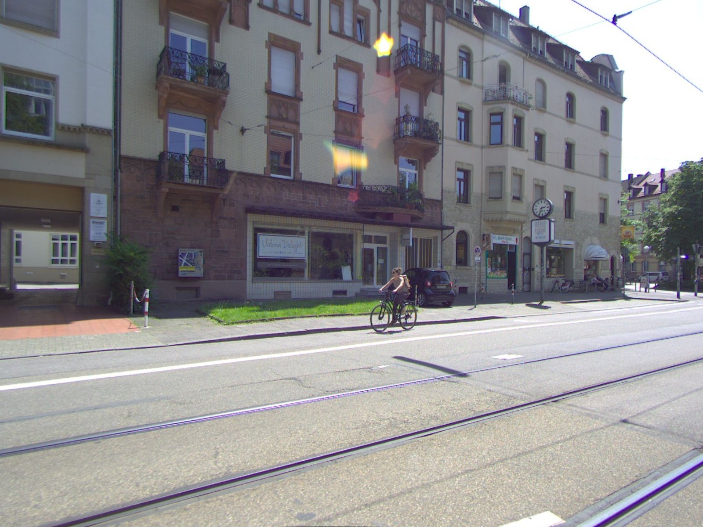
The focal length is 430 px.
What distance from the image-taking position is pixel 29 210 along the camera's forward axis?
1580 centimetres

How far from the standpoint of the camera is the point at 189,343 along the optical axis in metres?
8.71

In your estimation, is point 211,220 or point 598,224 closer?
point 211,220

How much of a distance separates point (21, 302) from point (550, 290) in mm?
27839

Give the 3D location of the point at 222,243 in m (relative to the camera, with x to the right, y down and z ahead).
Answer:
(-5.20, -0.79, 17.15)

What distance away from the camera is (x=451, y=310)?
52.5 feet

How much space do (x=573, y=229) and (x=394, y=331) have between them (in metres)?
27.5

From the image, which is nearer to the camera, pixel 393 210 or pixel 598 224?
pixel 393 210

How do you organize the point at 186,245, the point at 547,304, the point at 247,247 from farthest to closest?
the point at 547,304
the point at 247,247
the point at 186,245

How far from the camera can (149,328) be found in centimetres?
997

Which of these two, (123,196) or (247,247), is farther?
(247,247)

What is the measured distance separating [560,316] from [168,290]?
1413 cm

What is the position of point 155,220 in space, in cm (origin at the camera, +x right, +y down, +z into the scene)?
(-724, -154, 1566)

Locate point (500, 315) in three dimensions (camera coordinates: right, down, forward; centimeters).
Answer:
(539, 181, 1595)

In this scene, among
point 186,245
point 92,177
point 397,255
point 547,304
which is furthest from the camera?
point 397,255

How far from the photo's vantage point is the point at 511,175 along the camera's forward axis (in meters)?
26.9

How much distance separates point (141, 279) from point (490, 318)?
1107cm

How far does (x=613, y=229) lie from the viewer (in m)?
36.7

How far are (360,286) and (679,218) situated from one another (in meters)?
42.2

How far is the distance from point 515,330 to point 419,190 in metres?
13.6

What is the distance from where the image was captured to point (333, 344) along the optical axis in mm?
8596

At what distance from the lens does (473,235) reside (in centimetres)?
2625

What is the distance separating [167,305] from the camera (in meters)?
14.0
